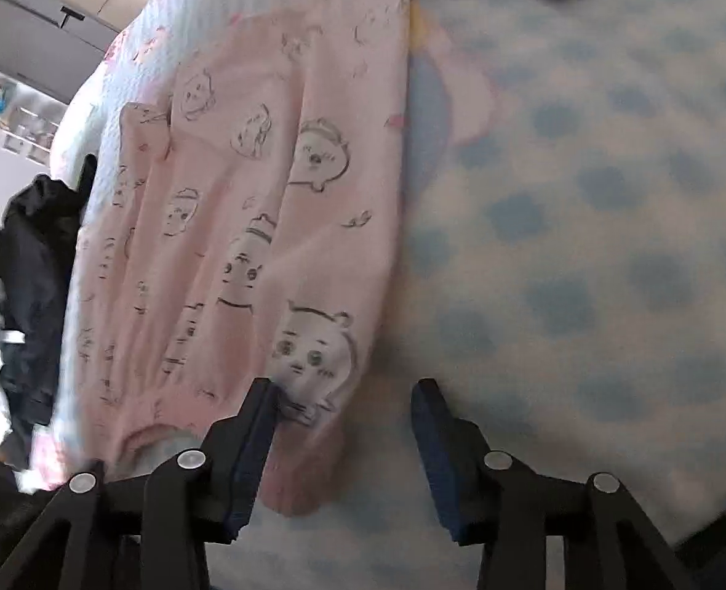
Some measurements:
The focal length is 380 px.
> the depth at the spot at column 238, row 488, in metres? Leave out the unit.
0.066
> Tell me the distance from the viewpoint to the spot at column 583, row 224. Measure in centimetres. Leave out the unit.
10.0
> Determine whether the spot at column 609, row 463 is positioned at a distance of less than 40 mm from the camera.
Nope.
